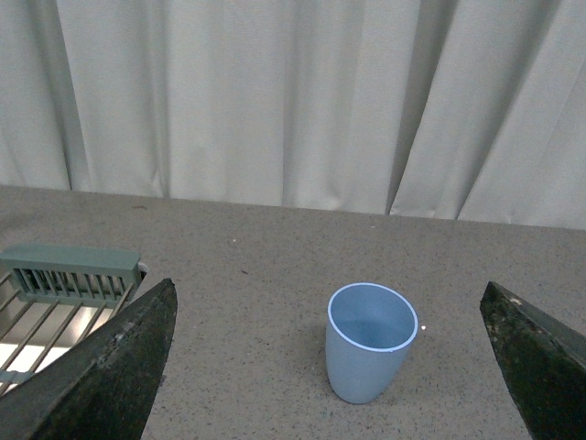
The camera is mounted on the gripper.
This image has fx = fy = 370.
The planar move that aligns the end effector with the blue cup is 74 mm to the right and 206 mm down.
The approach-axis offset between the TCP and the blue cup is 196 mm.
